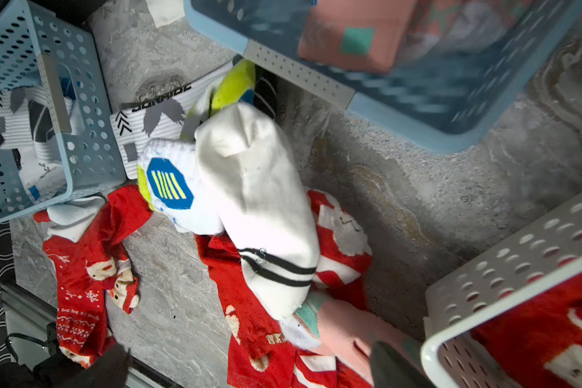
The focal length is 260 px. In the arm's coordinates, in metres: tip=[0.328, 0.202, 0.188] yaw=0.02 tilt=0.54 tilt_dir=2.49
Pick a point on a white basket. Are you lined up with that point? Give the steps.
White basket: pixel (469, 295)
Spot straight below the gripper: (315, 267)
Offset right in the image ≈ 0.095 m
Offset up in the image ≈ -0.011 m
Image right, in the arm's axes = (cos(yaw), sin(yaw)) = (cos(0.02), sin(0.02)) = (1.000, 0.020)
Image up, in the arm's axes = (-sin(yaw), cos(yaw)) = (-0.020, 1.000)
Move = offset right · image right + offset up · image up = 0.095 · (1.000, 0.020) + (-0.011) · (-0.020, 1.000) = (0.095, -0.009) m
New position = tip + move = (0.328, 0.202) + (0.095, -0.009) = (0.423, 0.193) m
Distance to move = √(0.095² + (-0.009)²) = 0.095 m
Lined up (within 0.02 m)? 0.095 ≥ 0.02, so no
